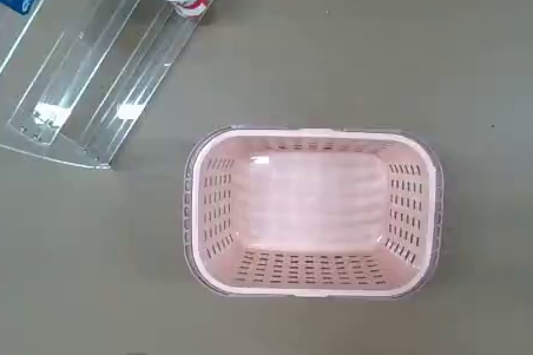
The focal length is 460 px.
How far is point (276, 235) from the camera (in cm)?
70.7
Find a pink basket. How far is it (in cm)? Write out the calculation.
Location: (314, 281)
Edges: (182, 209), (441, 216)
Apparent span = sqrt((441 - 182)**2 + (216 - 209)**2) = 259 px
Physical span ~ 30.1 cm
Distance from the camera = focal length * physical span / apparent span = 460 * 30.1 / 259 = 53.5 cm
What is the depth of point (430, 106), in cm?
69.4
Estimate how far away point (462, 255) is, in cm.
72.2
